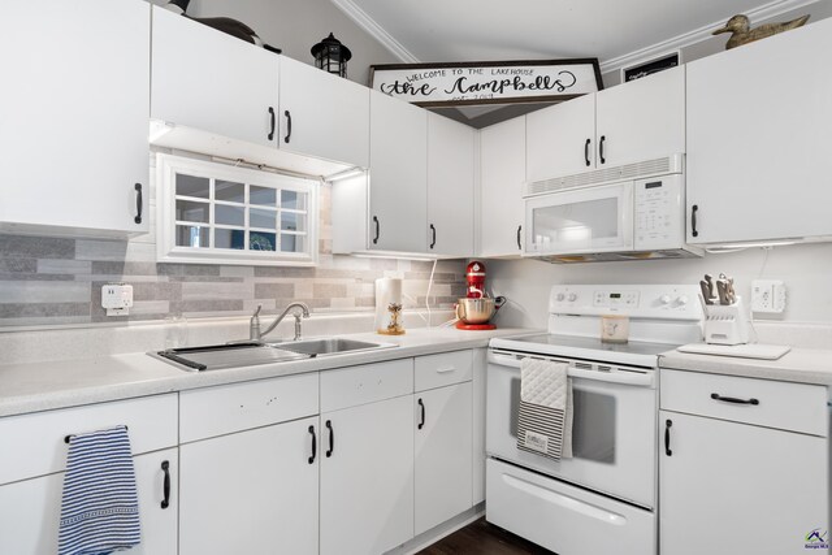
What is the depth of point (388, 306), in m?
2.602
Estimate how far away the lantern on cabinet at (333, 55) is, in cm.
227.1
